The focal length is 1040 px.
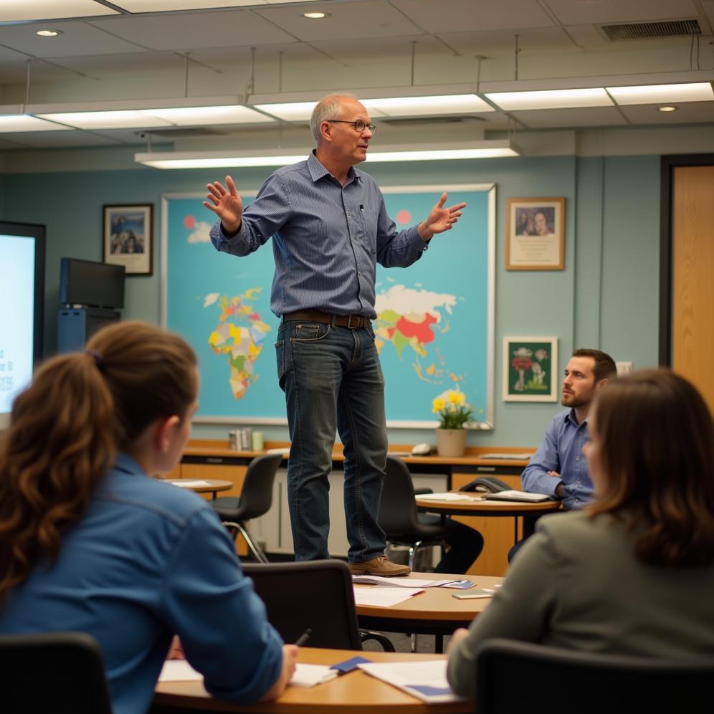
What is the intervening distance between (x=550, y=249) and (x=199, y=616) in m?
6.34

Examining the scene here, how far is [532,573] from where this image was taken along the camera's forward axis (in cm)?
157

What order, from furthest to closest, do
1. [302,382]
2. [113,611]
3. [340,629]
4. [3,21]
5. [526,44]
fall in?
[526,44]
[3,21]
[302,382]
[340,629]
[113,611]

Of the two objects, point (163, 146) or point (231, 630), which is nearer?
point (231, 630)

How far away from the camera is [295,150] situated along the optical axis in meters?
7.21

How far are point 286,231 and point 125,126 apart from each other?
4.17 m

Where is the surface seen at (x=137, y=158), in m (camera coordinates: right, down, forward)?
(-1.56, -1.41, 7.36)

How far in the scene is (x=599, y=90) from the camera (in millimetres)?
5913

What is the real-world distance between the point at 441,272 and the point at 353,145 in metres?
4.56

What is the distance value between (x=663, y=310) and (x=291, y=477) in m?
4.97

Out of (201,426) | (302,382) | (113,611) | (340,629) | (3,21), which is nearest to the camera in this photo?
(113,611)

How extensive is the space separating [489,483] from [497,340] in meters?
2.36

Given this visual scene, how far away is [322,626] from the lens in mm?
2238

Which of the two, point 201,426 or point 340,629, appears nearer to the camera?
point 340,629

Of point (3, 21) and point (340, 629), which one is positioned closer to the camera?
point (340, 629)

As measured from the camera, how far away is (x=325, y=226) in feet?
10.5

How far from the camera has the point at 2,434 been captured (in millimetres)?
1592

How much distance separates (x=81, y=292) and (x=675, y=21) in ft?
15.5

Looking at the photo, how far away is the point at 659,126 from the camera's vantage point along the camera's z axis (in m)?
7.43

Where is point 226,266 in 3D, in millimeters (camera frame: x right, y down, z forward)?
(-1043, -727, 8321)

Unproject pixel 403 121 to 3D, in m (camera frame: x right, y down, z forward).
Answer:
(0.34, -1.71, 7.56)

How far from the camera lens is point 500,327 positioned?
7705mm

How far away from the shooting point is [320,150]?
3.34 m
